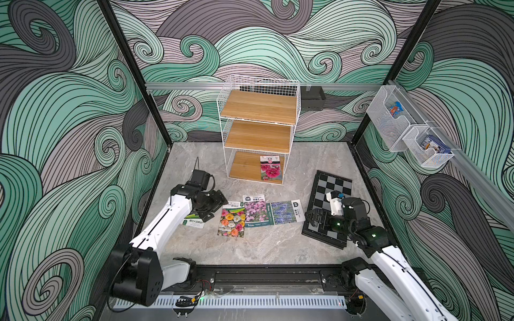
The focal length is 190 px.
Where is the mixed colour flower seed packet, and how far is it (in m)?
(231, 224), 0.895 m
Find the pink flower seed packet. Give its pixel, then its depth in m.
(258, 213), 0.931 m
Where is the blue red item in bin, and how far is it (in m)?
(394, 110), 0.853 m
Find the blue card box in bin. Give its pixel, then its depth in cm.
(430, 141), 68.0 cm
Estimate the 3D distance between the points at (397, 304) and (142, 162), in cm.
112.2
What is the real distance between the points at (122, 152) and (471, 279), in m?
1.332
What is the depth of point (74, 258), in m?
0.609
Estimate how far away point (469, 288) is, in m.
0.613
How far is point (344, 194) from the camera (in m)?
0.956
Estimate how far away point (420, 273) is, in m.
0.777
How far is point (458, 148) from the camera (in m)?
0.637
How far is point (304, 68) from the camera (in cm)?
92.4
